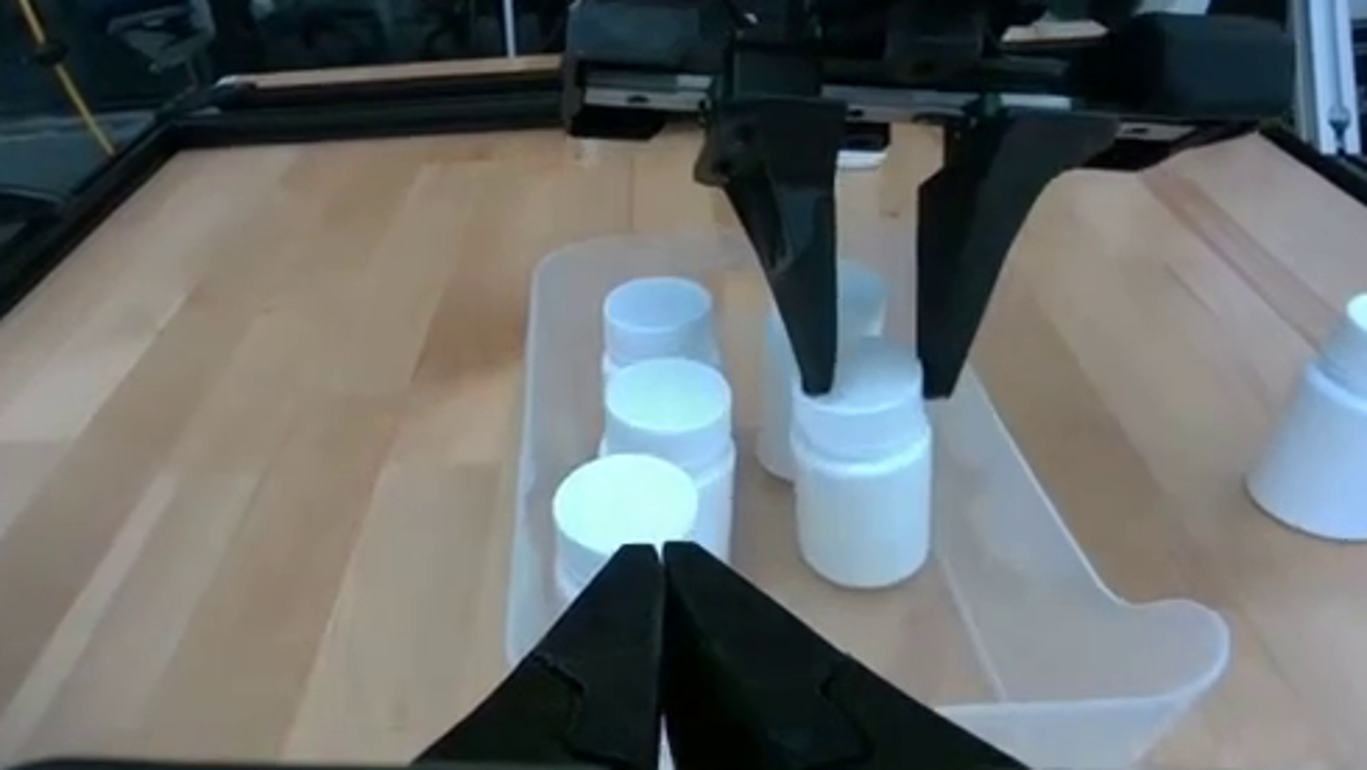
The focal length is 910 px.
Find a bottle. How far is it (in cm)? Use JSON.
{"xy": [863, 439], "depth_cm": 26.0}
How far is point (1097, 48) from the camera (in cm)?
24.8
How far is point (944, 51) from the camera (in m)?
0.235
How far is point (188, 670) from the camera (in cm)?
28.6
